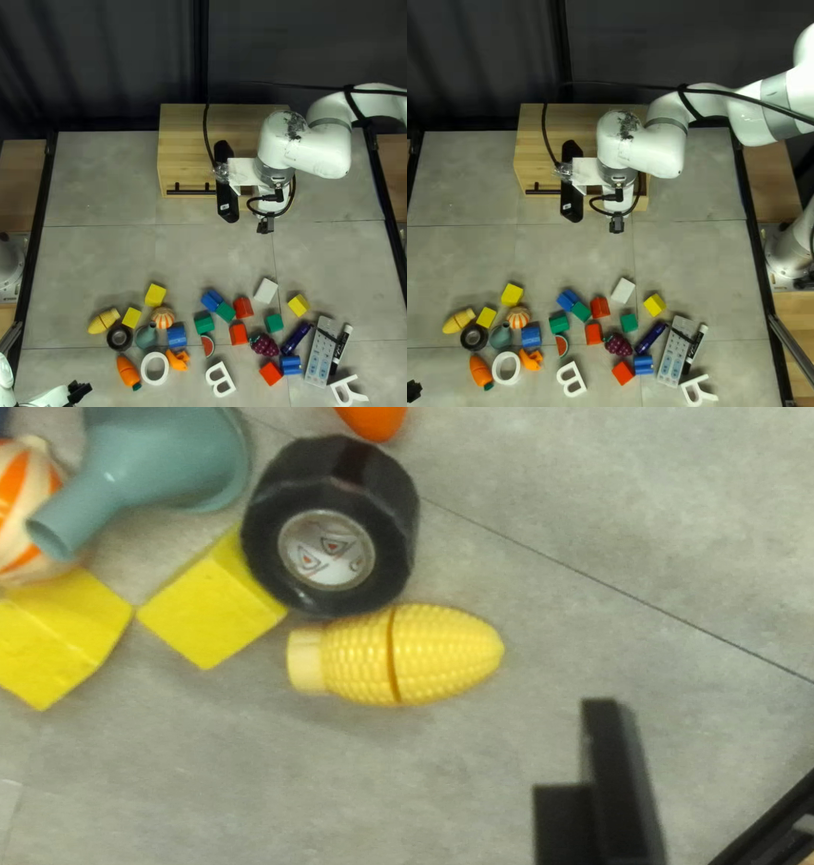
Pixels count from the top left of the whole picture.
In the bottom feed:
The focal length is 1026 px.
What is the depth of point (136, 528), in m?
0.367
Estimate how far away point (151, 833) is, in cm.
49.5
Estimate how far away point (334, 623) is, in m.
0.372
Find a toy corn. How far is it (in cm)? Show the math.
Location: (398, 654)
Edge pixels: (286, 654), (504, 654)
Size in pixels = 504 − 286 = 218 px
Real size ≈ 7.9 cm
Depth = focal length × real size ÷ size in pixels = 1026 × 7.9 ÷ 218 = 37.2 cm
